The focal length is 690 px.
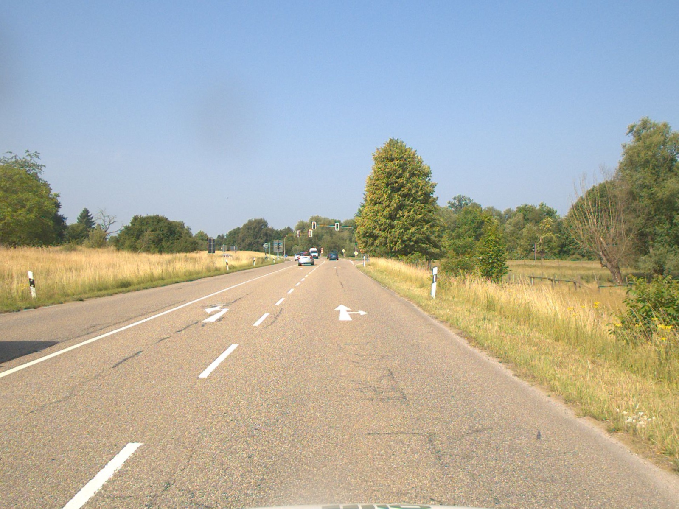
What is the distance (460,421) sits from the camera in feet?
20.7

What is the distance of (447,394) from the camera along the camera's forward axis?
7492 millimetres

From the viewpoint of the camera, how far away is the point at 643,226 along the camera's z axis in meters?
73.9

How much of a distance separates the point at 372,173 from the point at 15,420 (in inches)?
2878

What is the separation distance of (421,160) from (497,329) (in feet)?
223

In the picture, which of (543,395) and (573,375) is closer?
(543,395)

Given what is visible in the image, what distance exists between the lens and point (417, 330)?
13.3 m

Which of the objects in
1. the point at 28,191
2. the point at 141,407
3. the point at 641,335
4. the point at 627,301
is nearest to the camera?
the point at 141,407

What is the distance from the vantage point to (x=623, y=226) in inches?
2816

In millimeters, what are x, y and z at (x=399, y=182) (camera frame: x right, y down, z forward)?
(6695, -7676, 76378)

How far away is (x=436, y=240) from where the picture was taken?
77.3 meters

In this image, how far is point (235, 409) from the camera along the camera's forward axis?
6.71 meters

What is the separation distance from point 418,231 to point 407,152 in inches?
358

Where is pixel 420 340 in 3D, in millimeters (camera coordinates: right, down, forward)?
(1401, 1422, 11883)

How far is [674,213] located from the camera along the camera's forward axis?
7275cm

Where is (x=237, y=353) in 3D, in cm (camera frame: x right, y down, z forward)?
(-152, 141, 1021)

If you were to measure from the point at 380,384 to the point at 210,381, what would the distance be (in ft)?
6.54

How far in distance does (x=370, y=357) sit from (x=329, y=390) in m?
2.49

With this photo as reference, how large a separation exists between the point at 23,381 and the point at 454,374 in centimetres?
518

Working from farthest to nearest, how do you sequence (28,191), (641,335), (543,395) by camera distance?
1. (28,191)
2. (641,335)
3. (543,395)

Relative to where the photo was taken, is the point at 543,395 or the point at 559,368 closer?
the point at 543,395

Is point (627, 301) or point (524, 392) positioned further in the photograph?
point (627, 301)

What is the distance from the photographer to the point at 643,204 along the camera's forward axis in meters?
72.3
